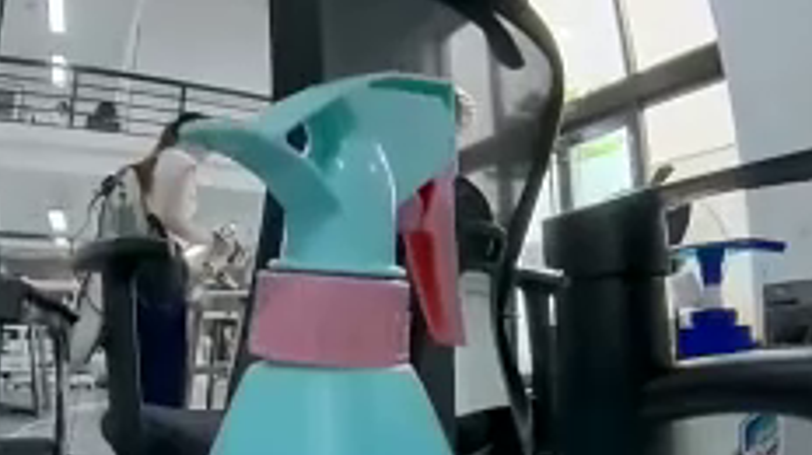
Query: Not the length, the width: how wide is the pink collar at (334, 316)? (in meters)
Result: 0.014 m.
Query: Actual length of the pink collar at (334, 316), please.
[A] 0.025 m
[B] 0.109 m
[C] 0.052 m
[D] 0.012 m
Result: A
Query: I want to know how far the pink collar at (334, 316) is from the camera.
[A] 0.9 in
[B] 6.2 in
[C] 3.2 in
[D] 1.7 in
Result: C
